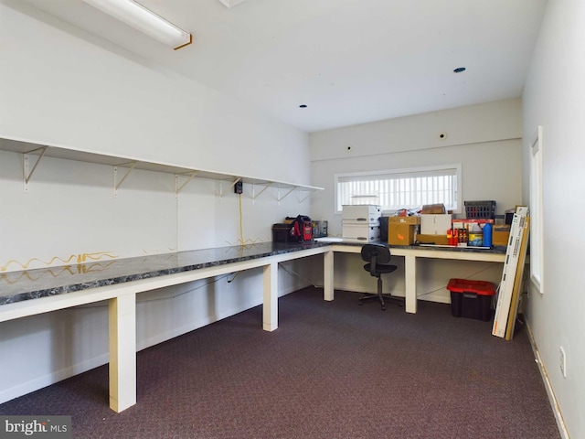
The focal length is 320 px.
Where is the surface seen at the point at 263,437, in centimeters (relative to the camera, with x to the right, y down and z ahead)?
(-15, 117, 173)

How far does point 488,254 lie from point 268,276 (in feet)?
7.59

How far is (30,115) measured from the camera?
2207 mm

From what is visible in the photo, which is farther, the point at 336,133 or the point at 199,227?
the point at 336,133

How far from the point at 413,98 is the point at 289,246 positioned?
2302 millimetres

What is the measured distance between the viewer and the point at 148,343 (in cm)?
292

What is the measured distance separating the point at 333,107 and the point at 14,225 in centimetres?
344

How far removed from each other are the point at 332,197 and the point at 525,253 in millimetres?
2771

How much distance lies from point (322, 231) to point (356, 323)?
1.85 metres

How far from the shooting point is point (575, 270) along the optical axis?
4.88 ft

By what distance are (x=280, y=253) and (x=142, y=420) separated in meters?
1.83

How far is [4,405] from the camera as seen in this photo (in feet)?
6.62

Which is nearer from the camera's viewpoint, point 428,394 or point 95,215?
point 428,394

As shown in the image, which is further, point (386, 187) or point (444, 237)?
point (386, 187)

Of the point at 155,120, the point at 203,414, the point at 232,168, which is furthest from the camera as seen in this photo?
the point at 232,168

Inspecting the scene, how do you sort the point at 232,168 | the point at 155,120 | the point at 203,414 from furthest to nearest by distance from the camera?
the point at 232,168 > the point at 155,120 > the point at 203,414

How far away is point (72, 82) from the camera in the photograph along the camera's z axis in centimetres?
242

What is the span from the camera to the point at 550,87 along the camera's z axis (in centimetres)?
207

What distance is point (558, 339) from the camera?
1.83 m

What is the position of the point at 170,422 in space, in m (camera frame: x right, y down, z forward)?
(-0.70, 1.16, 1.85)

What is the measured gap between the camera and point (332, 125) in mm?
4973

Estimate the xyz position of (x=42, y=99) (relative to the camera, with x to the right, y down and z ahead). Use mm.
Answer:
(-1757, -845, 2264)

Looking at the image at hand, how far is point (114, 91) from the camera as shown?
268 centimetres
